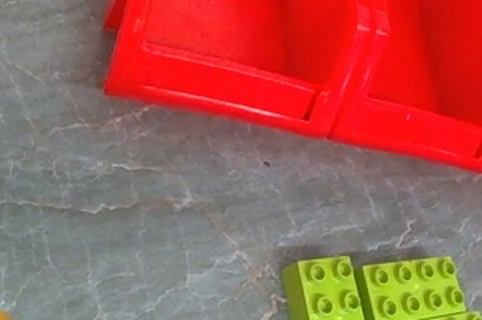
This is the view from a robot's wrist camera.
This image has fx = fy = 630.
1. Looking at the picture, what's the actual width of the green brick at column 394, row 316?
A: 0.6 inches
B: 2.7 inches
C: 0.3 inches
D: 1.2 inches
D: 1.2 inches
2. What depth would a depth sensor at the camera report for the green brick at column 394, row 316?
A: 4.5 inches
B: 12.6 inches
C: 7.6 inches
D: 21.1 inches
B: 12.6 inches
